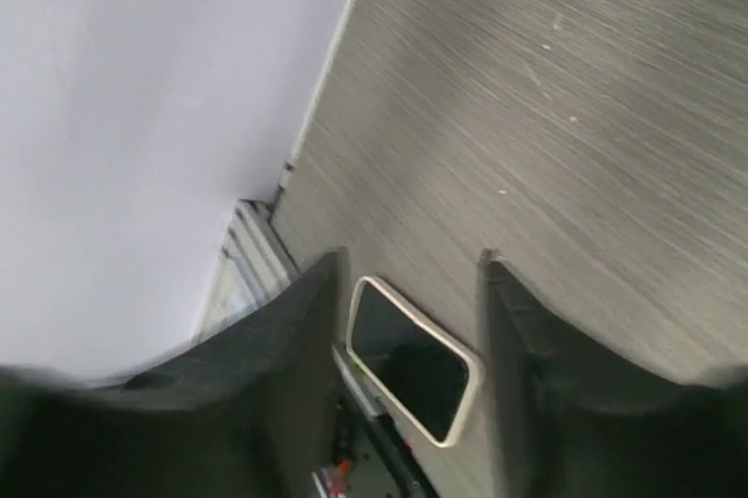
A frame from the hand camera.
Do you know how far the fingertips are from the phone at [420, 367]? 13.6 in
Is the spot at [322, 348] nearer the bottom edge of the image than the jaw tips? yes
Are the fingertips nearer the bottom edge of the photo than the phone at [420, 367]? no
